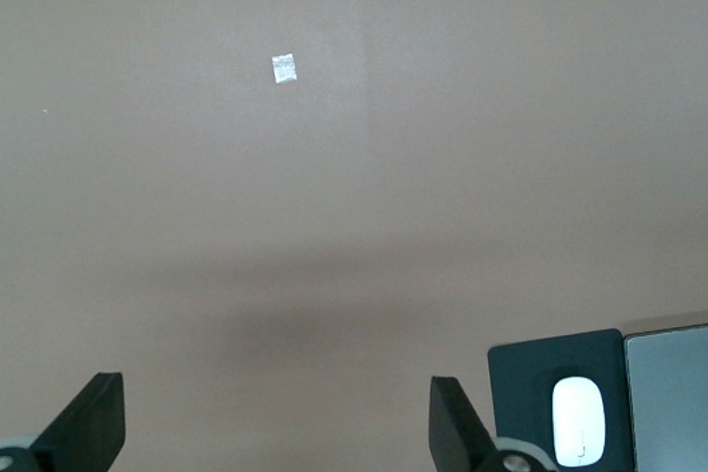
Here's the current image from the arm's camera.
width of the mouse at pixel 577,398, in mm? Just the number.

61

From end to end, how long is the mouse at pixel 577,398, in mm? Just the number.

110

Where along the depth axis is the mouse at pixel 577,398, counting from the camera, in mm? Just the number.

610

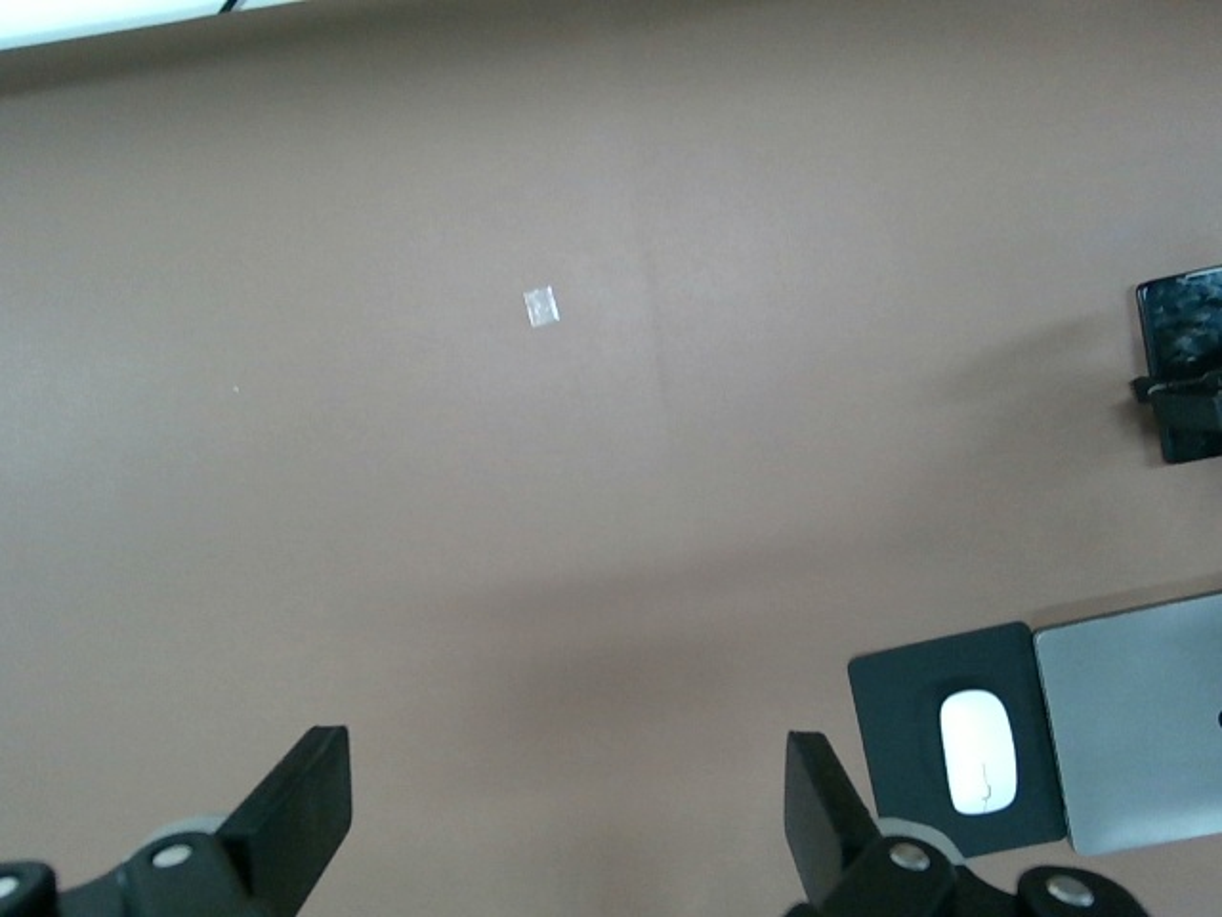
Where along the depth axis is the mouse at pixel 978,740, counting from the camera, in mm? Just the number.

639

